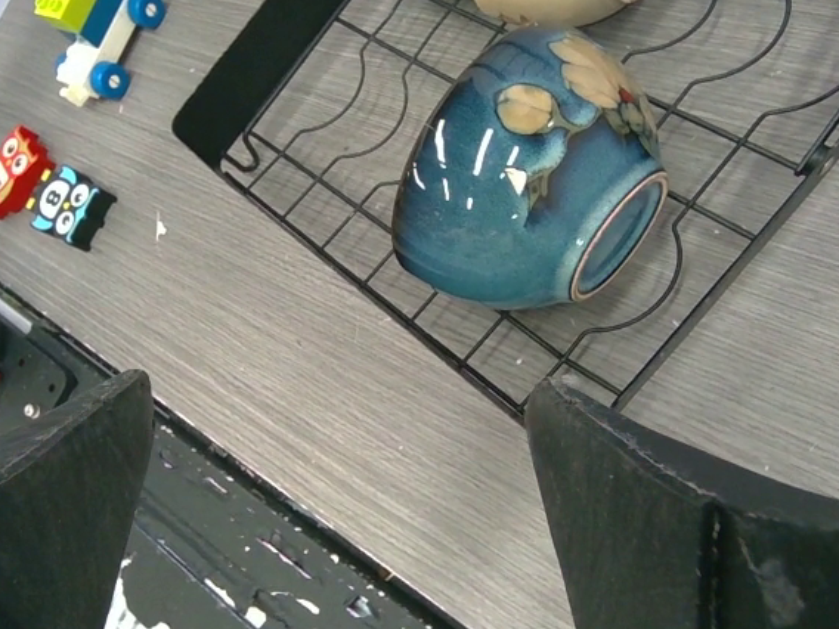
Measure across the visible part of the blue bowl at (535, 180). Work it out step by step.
Real size ≈ 10.6 cm
Edge pixels: (453, 294), (619, 63)
Apparent size = √((619 - 453)² + (294 - 63)²) = 284 px
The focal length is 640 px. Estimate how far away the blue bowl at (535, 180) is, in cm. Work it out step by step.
Depth = focal length · real size / apparent size = 640 · 10.6 / 284 = 23.9 cm
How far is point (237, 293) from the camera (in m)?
0.412
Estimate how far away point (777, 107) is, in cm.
30.3
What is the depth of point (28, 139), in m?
0.516
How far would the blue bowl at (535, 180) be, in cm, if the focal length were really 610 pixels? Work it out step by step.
Depth = focal length · real size / apparent size = 610 · 10.6 / 284 = 22.8 cm
